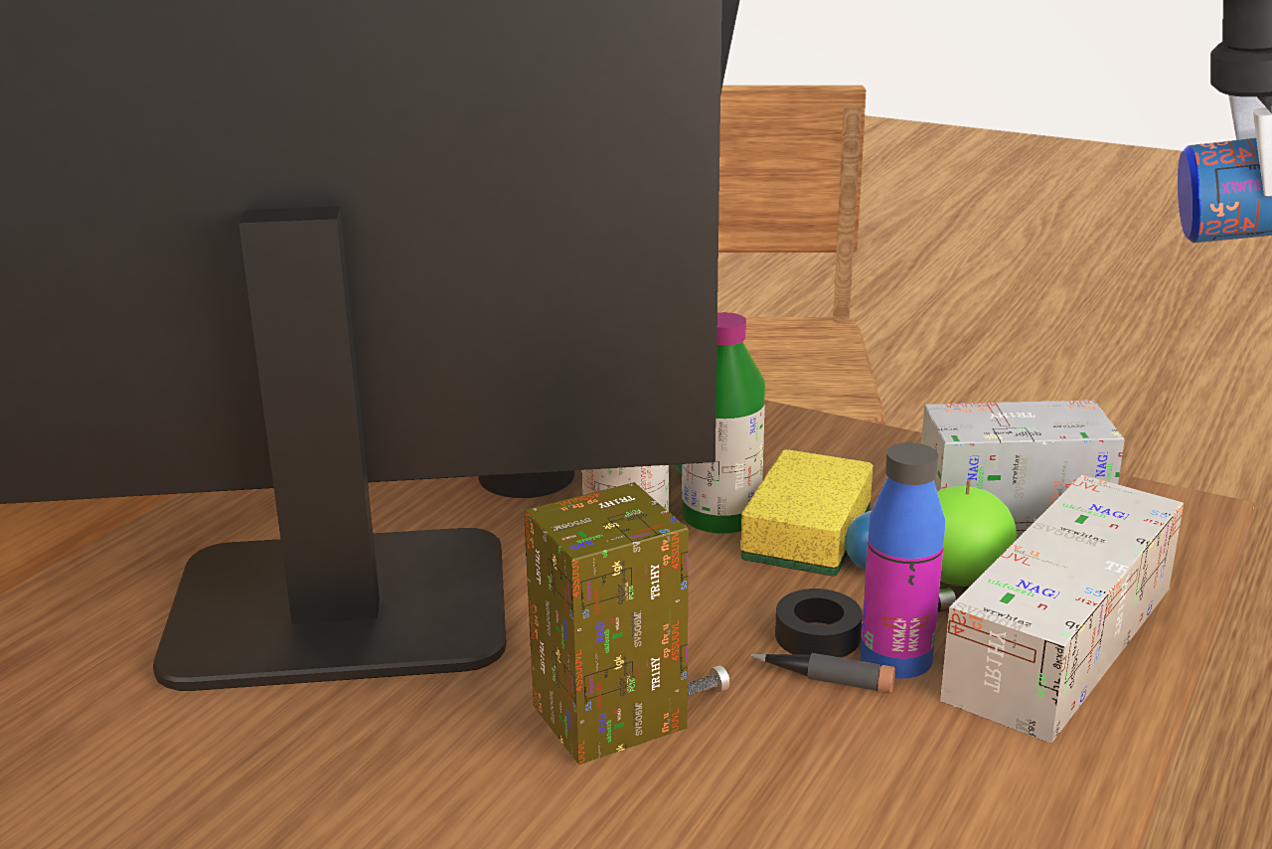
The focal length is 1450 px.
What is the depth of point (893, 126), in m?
5.492
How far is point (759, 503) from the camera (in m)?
1.025
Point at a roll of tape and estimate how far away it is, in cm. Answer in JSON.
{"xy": [821, 610], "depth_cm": 95.2}
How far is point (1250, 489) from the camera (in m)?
2.855
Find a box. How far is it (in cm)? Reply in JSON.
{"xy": [1059, 606], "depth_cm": 84.5}
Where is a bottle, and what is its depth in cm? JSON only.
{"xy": [903, 564], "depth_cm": 86.4}
